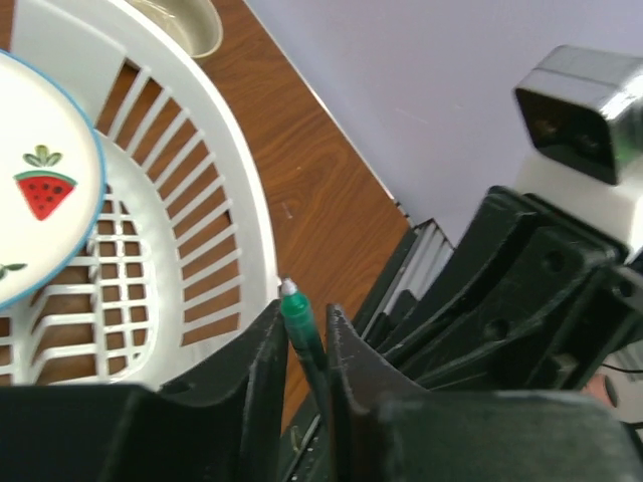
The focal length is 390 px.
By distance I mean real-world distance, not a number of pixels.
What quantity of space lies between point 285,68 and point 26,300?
0.514 metres

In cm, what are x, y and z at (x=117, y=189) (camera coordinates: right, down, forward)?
(-21.4, -5.6, 39.5)

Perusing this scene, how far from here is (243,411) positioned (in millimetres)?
61

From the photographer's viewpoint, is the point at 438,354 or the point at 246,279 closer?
the point at 438,354

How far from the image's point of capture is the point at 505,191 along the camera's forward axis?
0.566 feet

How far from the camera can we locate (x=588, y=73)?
13.2cm

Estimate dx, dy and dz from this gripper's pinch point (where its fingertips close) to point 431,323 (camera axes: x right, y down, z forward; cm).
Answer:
(5.3, 1.0, 2.2)

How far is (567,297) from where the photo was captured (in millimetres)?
140

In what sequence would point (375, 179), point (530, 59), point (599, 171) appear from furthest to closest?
point (375, 179), point (530, 59), point (599, 171)

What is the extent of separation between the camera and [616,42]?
498 mm

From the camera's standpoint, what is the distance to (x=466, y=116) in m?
0.642

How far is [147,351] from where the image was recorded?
1.182 ft

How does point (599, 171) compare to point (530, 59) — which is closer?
point (599, 171)

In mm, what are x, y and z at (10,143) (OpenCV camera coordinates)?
(-223, -71, 271)

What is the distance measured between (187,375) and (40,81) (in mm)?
311

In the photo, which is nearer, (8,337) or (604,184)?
(604,184)

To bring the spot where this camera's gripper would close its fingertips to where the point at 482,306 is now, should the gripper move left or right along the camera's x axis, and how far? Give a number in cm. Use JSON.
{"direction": "right", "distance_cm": 7.1}

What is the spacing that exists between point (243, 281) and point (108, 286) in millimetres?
150

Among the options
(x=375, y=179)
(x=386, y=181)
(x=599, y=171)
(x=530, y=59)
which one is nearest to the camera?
(x=599, y=171)

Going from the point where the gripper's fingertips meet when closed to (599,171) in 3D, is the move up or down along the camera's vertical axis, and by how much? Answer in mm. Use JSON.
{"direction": "up", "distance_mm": 52}

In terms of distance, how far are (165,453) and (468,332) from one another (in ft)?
0.461

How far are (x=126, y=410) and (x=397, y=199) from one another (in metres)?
0.786

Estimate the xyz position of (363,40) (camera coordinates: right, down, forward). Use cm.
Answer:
(5.9, -34.2, 65.4)

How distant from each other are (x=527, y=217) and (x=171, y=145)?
41.6cm

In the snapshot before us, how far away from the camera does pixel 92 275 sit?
13.18 inches

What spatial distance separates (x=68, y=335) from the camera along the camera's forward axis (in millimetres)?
324

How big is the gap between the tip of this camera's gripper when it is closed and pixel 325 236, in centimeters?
43.2
